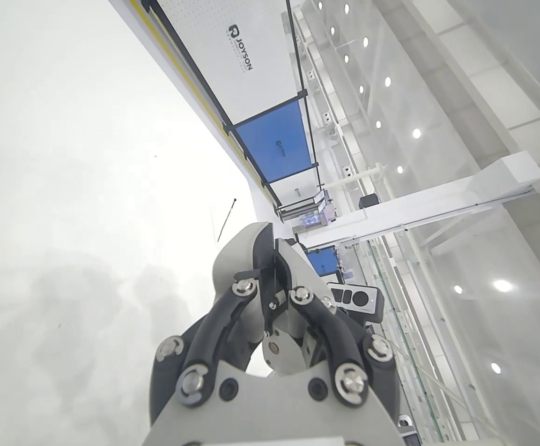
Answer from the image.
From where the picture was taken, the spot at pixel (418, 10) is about 292 centimetres away.
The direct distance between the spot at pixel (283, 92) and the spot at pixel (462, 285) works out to 406 centimetres.
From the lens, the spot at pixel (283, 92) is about 230 centimetres away.
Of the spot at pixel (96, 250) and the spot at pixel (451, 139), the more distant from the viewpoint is the spot at pixel (451, 139).
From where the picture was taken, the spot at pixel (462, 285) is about 341 centimetres away.
